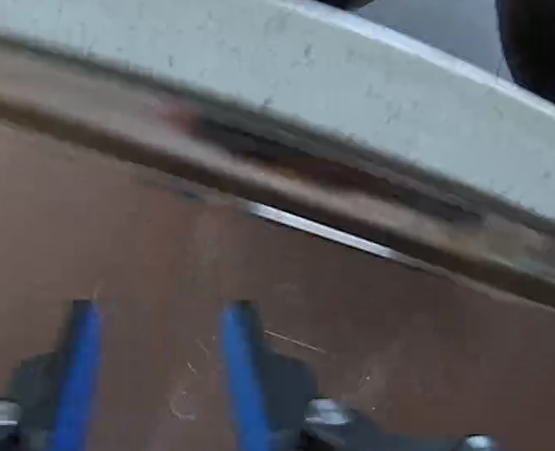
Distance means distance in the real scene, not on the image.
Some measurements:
<question>For the log: distance between the point at 231,99 and the point at 491,377? A rough figure will do. Use a full sentence.</question>
<answer>The 3D distance between the point at 231,99 and the point at 491,377 comes to 18 cm.</answer>
<question>Camera distance of the point at 265,308? A rough figure will do. Use a full sentence.</question>
<answer>In this image, the depth of the point at 265,308 is roughly 22 cm.</answer>
<question>I wonder if the point at 491,377 is further away from the camera than the point at 541,42.</question>
<answer>no</answer>
<question>What's the depth to the point at 338,37? A rough figure will do. Use a full sentence.</question>
<answer>From where the picture was taken, the point at 338,37 is about 19 cm away.</answer>
<question>At what distance from the camera does the point at 300,228 appear? A rough figure will do. Use a full sentence.</question>
<answer>The point at 300,228 is at a depth of 21 cm.</answer>
<question>What's the camera depth reading for the point at 26,34? A rough figure will do. Use a full sentence.</question>
<answer>In this image, the depth of the point at 26,34 is roughly 18 cm.</answer>
